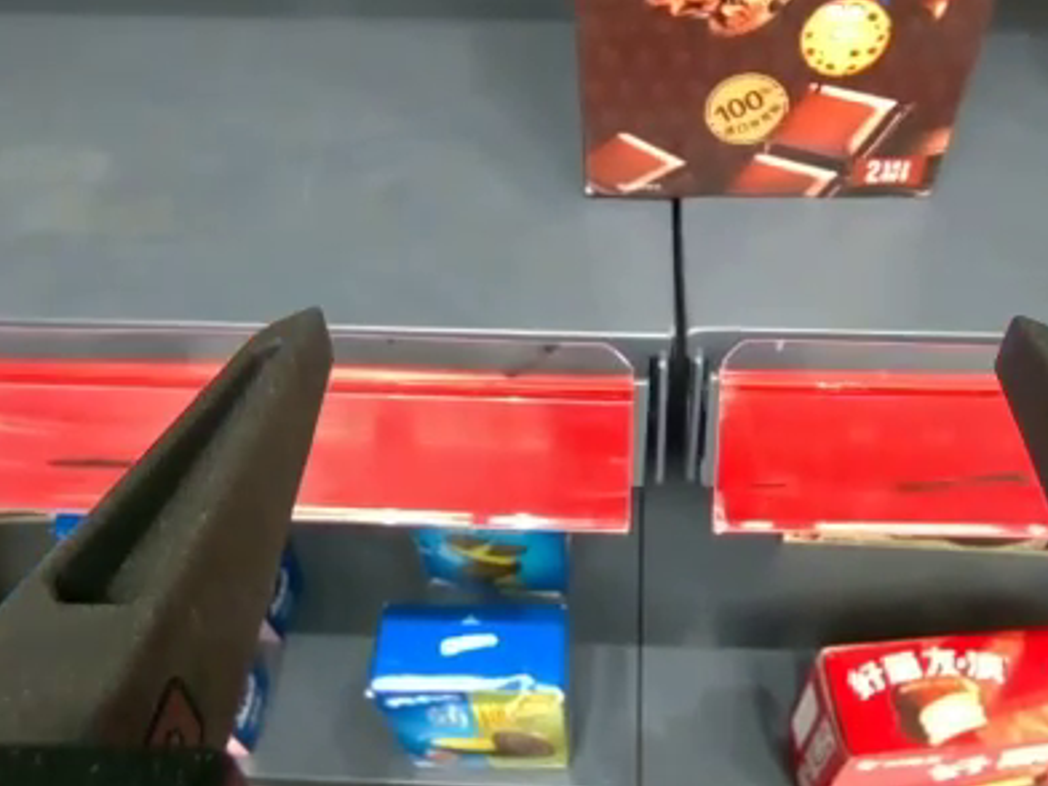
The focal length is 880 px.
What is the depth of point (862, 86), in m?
0.210
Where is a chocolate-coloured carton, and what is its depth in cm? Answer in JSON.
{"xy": [787, 4], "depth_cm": 19.6}
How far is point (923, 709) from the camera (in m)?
0.464
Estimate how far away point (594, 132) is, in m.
0.220
